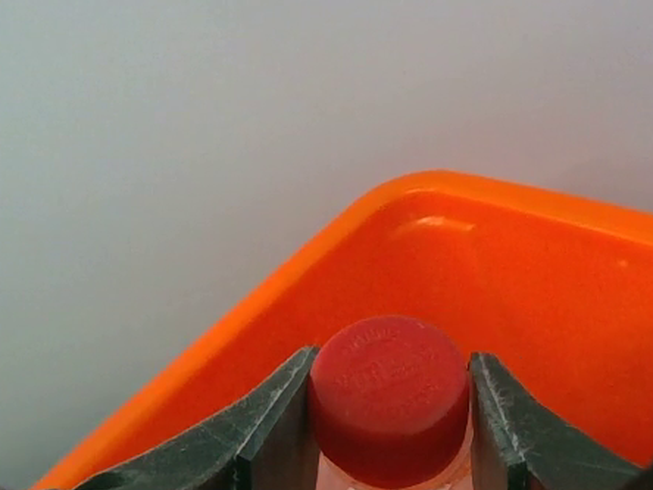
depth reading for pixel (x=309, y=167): 43.8 cm.
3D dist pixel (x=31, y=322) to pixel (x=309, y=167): 25.9 cm.
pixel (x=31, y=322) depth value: 52.8 cm.
